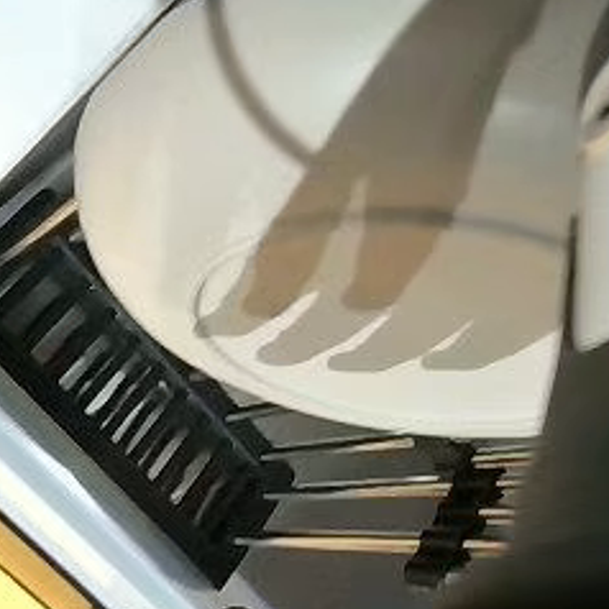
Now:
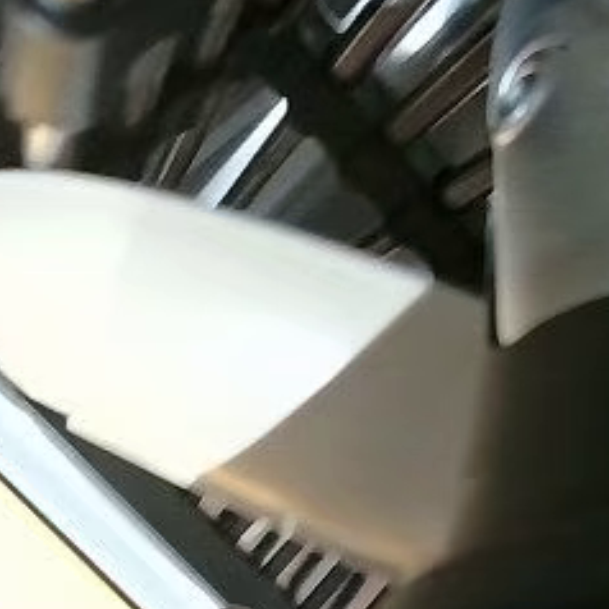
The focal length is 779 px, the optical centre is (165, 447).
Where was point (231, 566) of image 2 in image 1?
[111, 450]
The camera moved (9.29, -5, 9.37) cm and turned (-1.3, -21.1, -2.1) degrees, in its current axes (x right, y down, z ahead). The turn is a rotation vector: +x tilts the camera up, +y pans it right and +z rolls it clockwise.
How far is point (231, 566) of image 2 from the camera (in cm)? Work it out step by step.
Match in image 1: (111, 450)
Lens distortion: small
Without the rotation = (111, 450) rotated by (1.3, 21.1, 2.1) degrees = (405, 435)
Parallax in x = 405 - 231 = 174 px
Pixels from centre = 405 - 165 = 240 px
Depth = (focal length × move right - pixels from centre × move ahead) / parallax = (779 × 9.29 - 240 × 9.37) / 174 = (7236.91 - 2248.8) / 174 = 4988.11 / 174 = 28.7 cm
